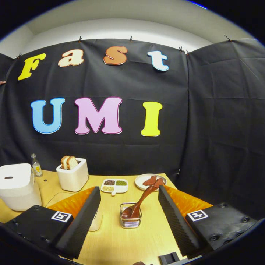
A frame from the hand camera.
camera to the wooden spoon seen at column 141, row 201 distance pls
In cm, please. Answer in JSON.
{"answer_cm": 35.2}
How far from the camera would you say the spot at column 134, row 158 is? In cm, please. Answer in JSON.
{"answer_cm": 90.8}
Which is farther away in this picture, the pale rice cup seen at column 95, row 221 or the white toaster seen at column 72, row 173? Answer in JSON.
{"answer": "white toaster"}
